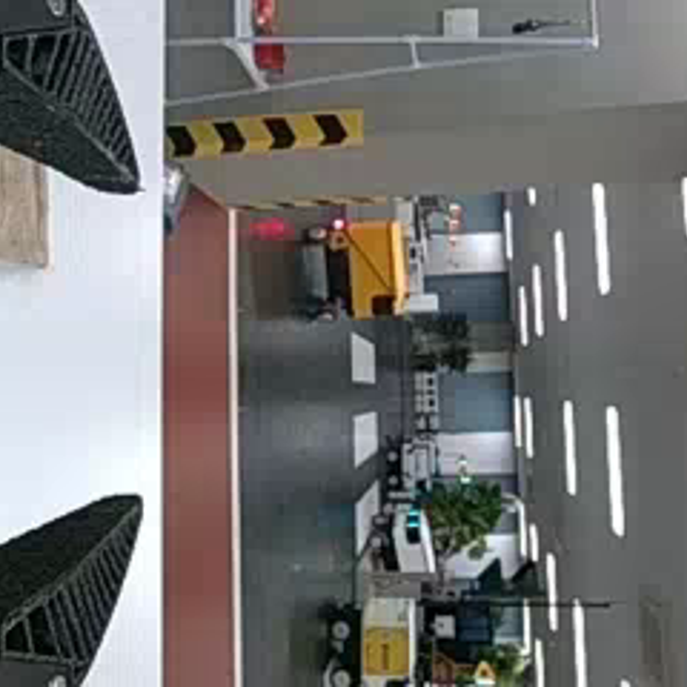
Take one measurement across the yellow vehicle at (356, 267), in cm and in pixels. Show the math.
Actual span ≈ 72.9 cm
Opposite edges: (352, 226), (361, 320)
Apparent span = sqrt((361 - 352)^2 + (320 - 226)^2) = 94 px
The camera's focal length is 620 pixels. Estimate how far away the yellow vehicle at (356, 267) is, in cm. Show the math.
Depth = focal length * actual span / apparent span = 620 * 72.9 / 94 = 480.8 cm
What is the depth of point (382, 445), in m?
8.87
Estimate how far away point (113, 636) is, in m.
0.51
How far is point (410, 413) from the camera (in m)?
11.07
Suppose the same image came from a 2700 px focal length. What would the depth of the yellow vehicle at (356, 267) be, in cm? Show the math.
Depth = focal length * actual span / apparent span = 2700 * 72.9 / 94 = 2093.9 cm
